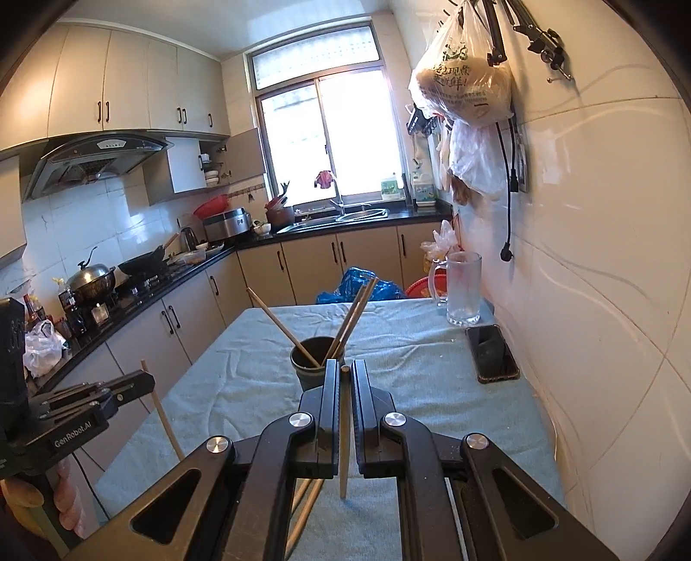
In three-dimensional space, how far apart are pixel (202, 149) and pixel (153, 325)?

~163.3 centimeters

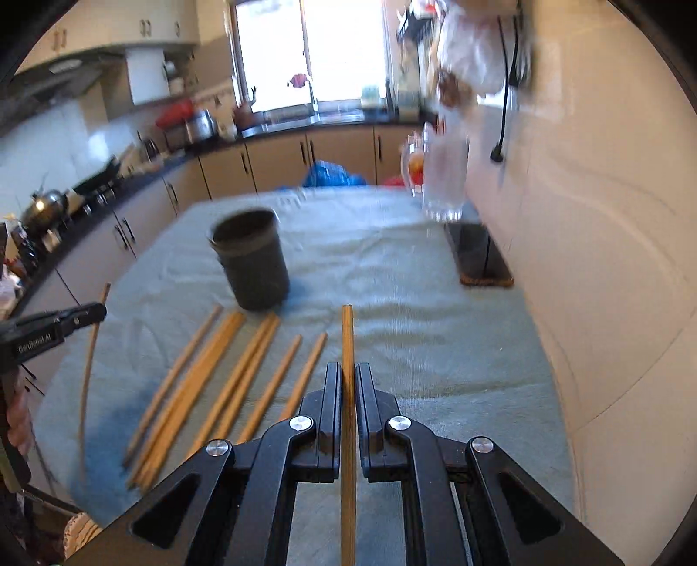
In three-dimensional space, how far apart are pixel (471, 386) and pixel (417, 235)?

~26.7 centimeters

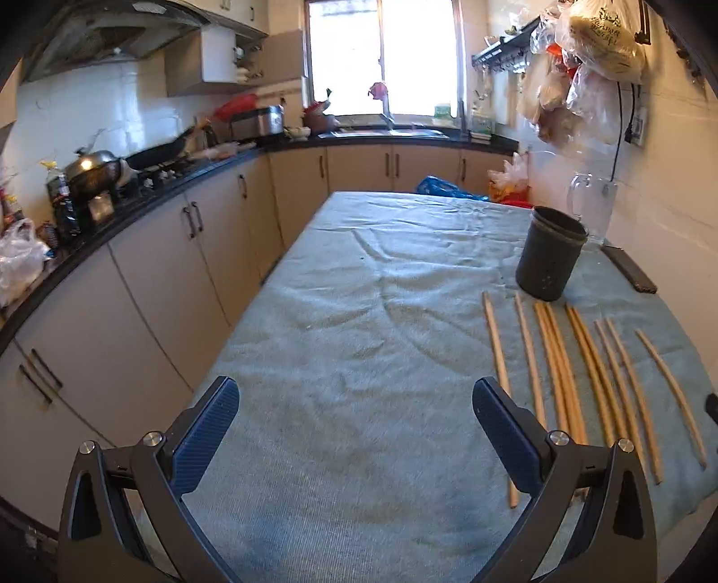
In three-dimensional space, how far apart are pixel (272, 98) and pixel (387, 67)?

~88.7 centimeters

